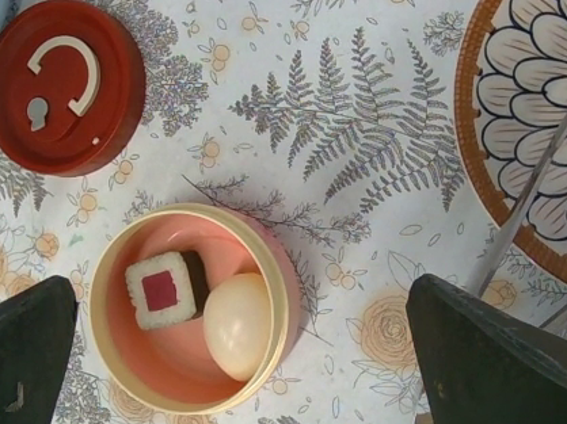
Packing a shelf left to right in the order shown in the photo, does the red lid go in after or before the white egg near (236, 310)? Before
For a grab at the centre of this view, which way would the grab be too far relative to the red lid, right or left? Right
If the white egg near (236, 310) were used as a stand-in for the size of the red lid, would that overestimate or underestimate the size of the red lid? Underestimate
Which of the white egg near (236, 310) or the red lid sits with a smaller gap to the image's lower border? The white egg
If you need the longer item, which of the white egg near (236, 310) or the red lid should you not choose? The white egg
